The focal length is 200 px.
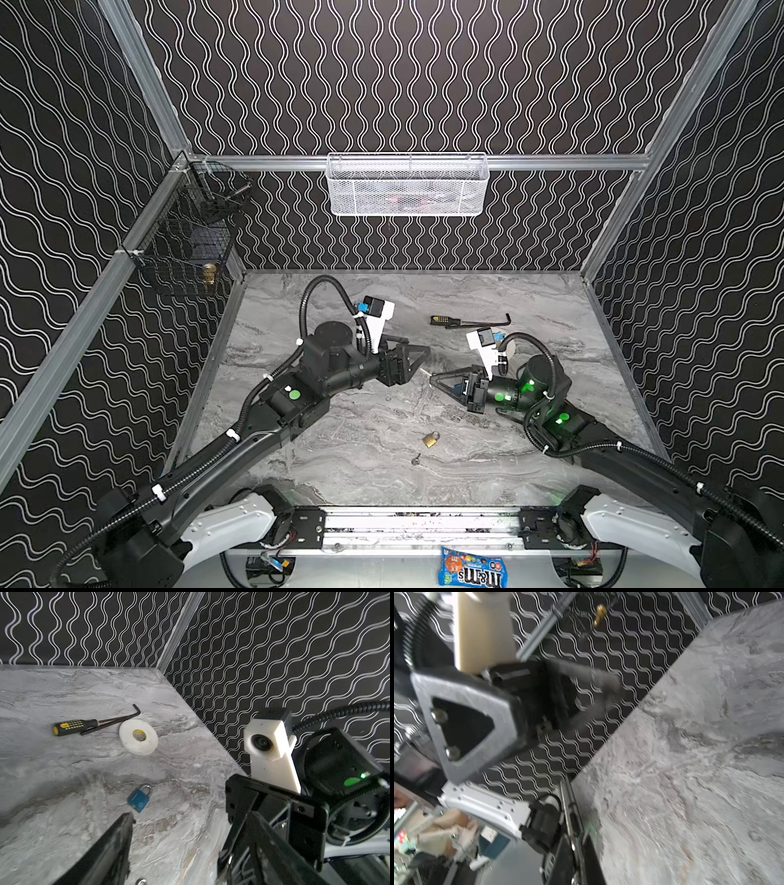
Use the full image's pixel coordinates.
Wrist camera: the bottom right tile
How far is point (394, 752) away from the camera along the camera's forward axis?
0.58 meters

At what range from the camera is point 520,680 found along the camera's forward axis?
5.96 inches

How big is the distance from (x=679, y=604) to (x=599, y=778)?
0.64 metres

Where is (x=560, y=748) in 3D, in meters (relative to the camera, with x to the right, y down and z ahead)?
(-0.113, 0.034, 0.736)

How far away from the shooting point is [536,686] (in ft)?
0.53

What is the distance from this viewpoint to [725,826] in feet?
0.98

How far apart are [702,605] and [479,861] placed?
129.0 cm

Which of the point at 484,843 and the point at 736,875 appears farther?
the point at 484,843

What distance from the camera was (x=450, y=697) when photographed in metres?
0.09

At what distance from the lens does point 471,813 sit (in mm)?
426

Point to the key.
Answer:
(573, 854)

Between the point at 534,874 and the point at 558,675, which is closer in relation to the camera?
the point at 558,675

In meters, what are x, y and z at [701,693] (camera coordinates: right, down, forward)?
(0.273, -0.103, 0.495)

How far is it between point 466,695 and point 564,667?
8.0 centimetres

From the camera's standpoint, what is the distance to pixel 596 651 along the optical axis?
0.67m

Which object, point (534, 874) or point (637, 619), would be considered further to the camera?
point (637, 619)

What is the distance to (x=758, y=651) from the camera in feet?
1.46
